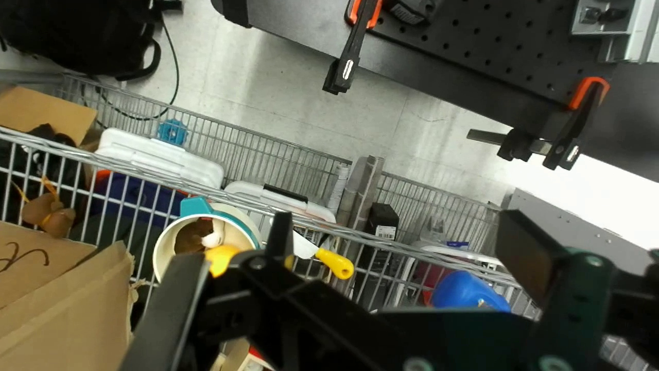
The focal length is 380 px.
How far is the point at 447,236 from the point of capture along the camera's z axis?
1.199 m

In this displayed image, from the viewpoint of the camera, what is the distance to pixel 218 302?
0.107 m

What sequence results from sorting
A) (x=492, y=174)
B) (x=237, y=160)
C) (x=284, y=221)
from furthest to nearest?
(x=492, y=174) → (x=237, y=160) → (x=284, y=221)

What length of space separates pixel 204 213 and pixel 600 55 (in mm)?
468

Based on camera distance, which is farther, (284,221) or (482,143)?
(482,143)

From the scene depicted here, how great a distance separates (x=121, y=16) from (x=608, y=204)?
1.561 m

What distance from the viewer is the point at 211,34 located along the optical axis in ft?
3.637

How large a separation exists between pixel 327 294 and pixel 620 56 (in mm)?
439

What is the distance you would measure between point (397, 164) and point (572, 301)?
3.754 feet

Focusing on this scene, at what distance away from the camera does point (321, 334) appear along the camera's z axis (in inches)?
3.33

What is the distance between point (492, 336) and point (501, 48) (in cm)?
39.7

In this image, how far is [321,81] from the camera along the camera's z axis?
1150mm

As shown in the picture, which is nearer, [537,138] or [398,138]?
[537,138]

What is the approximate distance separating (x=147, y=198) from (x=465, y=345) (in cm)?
86.4

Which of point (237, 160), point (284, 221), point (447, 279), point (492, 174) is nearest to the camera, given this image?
point (284, 221)

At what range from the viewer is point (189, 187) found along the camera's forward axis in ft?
1.586

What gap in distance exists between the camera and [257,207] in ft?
1.621

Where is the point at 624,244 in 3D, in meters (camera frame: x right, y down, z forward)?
(0.607, 0.122, 0.777)

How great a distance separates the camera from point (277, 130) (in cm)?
118.3

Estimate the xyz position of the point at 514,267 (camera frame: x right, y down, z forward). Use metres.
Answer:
(0.073, 0.032, 0.148)

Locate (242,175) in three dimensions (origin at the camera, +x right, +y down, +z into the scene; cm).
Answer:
(-25.9, -2.9, 113.7)

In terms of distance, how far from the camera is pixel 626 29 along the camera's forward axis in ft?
1.211

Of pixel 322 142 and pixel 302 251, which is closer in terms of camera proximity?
pixel 302 251
